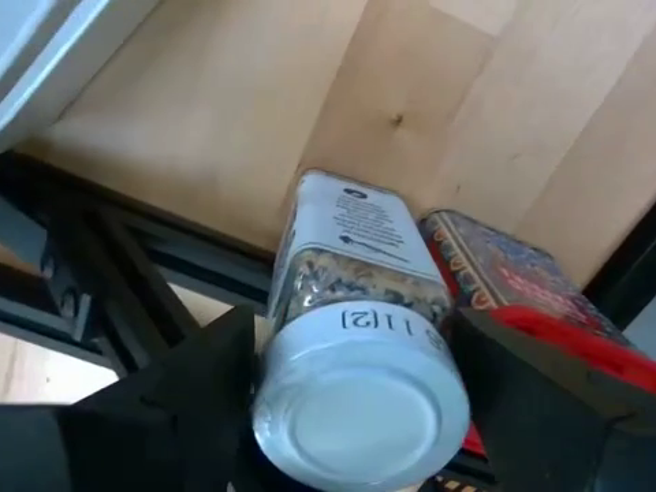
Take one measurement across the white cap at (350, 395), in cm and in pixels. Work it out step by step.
Physical span ~ 4.1 cm
Endpoints: (257, 395), (465, 395)
Apparent span = 465 - 257 = 208 px
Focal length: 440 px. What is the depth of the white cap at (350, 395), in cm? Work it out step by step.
Distance = focal length * physical span / apparent span = 440 * 4.1 / 208 = 8.7 cm
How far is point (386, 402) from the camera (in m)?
0.087
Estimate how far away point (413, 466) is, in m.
0.093
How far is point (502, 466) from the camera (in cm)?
8.2
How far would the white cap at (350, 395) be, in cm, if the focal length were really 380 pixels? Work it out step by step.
Distance = focal length * physical span / apparent span = 380 * 4.1 / 208 = 7.5 cm
